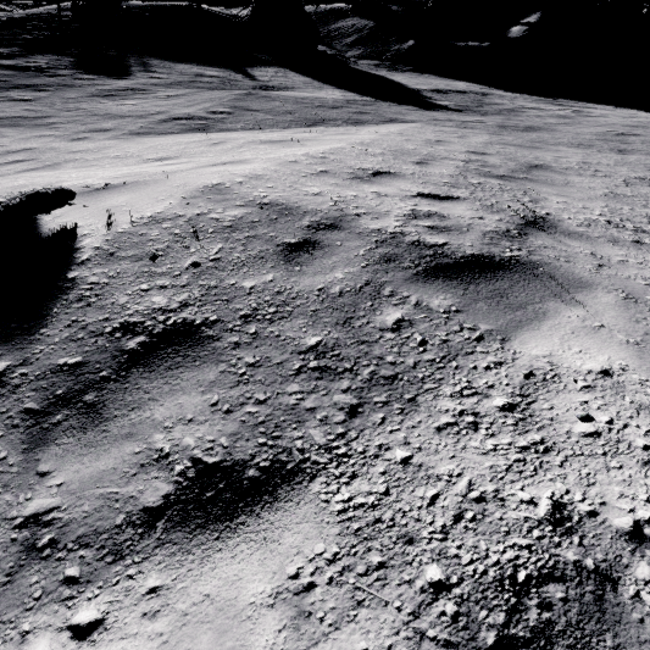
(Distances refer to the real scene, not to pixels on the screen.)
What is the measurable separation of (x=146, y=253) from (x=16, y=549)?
2100 millimetres

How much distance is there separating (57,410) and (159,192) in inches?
106

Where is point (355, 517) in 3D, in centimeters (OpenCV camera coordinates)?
(12, 77, 156)

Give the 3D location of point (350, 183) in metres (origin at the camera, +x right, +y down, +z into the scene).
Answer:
(0.31, -1.71, 4.71)

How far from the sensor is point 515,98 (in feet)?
68.9

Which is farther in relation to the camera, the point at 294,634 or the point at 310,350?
the point at 310,350

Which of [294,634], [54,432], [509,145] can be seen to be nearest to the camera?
[294,634]

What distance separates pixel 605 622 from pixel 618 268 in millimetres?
2990

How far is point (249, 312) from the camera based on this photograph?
2.58m

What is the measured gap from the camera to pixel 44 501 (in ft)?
5.46

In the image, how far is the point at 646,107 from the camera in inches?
1720

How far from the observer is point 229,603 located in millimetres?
1349

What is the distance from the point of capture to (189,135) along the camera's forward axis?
9217 millimetres

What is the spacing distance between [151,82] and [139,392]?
1795 cm

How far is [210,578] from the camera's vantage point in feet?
4.68

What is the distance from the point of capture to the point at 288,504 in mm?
1647

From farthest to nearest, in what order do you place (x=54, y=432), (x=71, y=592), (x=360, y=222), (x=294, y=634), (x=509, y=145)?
1. (x=509, y=145)
2. (x=360, y=222)
3. (x=54, y=432)
4. (x=71, y=592)
5. (x=294, y=634)

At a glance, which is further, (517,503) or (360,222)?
(360,222)

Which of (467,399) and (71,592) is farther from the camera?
(467,399)

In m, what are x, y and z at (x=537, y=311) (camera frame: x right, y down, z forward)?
(1.47, -0.09, 2.70)

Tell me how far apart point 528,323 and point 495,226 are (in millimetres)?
1687

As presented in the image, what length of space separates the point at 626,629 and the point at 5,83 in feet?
68.3

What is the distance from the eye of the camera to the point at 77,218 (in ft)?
12.0
